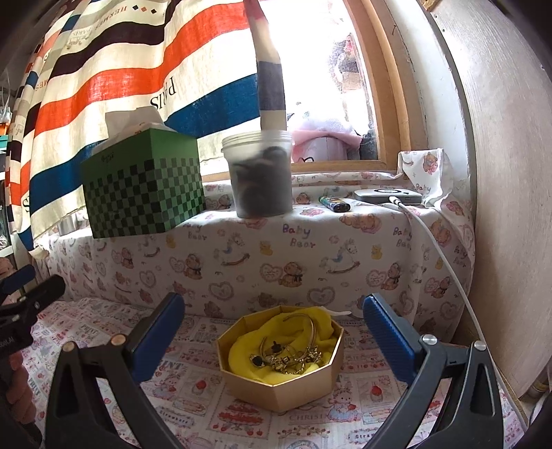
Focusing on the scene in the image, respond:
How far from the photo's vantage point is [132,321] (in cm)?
26.8

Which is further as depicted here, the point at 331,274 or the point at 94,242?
the point at 94,242

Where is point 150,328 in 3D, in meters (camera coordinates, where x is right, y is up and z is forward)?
(-0.051, -0.039, 0.069)

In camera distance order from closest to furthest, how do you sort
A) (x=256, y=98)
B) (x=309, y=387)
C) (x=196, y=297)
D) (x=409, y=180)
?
(x=309, y=387) → (x=256, y=98) → (x=196, y=297) → (x=409, y=180)

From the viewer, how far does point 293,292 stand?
0.263 m

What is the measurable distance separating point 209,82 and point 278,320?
0.334 metres

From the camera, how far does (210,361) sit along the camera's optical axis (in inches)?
8.12

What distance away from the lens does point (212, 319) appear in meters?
0.282

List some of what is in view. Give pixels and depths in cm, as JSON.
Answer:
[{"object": "gold octagonal box", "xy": [281, 389], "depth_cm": 12.8}, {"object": "lighter", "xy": [335, 204], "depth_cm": 24.9}, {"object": "green checkered tissue box", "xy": [145, 193], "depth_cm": 22.4}]

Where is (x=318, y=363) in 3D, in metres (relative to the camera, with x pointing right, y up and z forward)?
(0.039, -0.117, 0.161)

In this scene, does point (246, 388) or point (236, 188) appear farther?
point (236, 188)

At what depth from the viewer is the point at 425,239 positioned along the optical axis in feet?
0.686

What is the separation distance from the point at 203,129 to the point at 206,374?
0.344 m

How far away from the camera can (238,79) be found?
225 millimetres

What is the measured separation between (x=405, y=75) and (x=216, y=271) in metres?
0.469

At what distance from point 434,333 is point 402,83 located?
44.0 centimetres

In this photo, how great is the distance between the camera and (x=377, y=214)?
22.1 cm

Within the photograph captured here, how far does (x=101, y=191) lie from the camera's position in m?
0.230
